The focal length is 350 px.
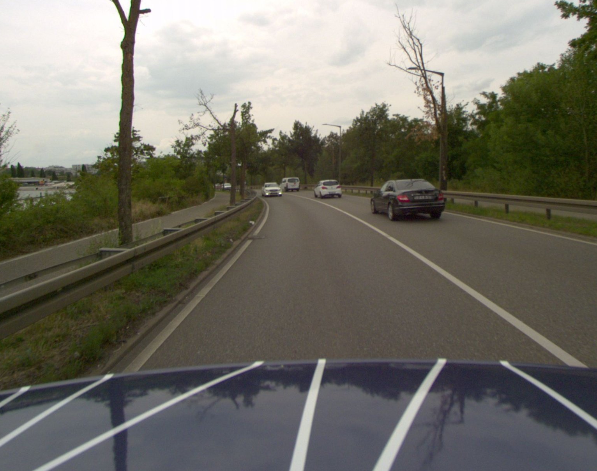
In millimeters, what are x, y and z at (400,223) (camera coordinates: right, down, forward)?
(3267, -399, 11043)

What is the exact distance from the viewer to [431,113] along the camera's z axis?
17.2 metres

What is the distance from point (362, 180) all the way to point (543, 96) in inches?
1654

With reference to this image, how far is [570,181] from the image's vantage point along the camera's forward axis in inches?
636

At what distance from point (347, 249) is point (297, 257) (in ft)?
7.06

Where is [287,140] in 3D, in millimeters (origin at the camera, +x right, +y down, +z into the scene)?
(-1688, -17369, 62890)

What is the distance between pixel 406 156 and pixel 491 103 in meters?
21.8

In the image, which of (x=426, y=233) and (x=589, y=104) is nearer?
(x=426, y=233)

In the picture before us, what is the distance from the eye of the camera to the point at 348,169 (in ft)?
198

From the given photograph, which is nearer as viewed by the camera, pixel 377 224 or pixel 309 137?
pixel 377 224

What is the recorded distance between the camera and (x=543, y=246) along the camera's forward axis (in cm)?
841

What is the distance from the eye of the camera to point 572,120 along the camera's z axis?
15.2 m

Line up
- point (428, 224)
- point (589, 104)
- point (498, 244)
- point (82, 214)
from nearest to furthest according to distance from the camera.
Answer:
point (498, 244) → point (428, 224) → point (82, 214) → point (589, 104)

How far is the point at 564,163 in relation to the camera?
1533 cm

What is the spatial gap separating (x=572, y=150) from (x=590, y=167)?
6.82ft

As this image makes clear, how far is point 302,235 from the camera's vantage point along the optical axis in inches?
435

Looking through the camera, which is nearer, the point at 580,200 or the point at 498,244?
the point at 498,244

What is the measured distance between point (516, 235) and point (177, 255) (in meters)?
8.98

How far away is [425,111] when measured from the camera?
1760 cm

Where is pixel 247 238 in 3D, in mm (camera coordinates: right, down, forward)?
(-1448, 44, 10671)

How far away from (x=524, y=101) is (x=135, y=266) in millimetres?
18762

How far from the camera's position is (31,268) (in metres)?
7.25

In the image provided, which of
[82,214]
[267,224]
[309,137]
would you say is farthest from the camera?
[309,137]
